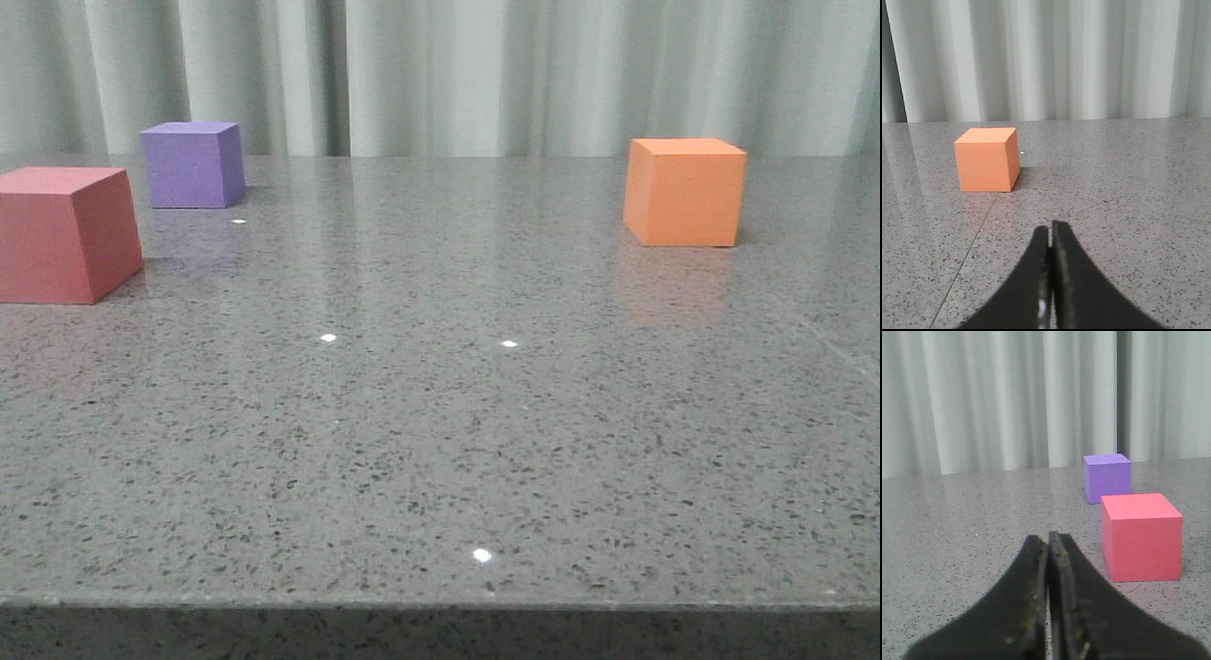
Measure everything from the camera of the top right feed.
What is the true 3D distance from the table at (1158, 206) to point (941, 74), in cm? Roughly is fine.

It's about 54 centimetres.

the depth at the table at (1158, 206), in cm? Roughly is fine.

It's about 35 centimetres away.

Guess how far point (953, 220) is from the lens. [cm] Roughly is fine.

Point (953, 220) sits about 34 centimetres away.

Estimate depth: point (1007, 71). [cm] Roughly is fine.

It's 70 centimetres away.

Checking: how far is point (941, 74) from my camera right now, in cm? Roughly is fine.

Estimated at 71 centimetres.

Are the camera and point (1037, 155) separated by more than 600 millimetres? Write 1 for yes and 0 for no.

0

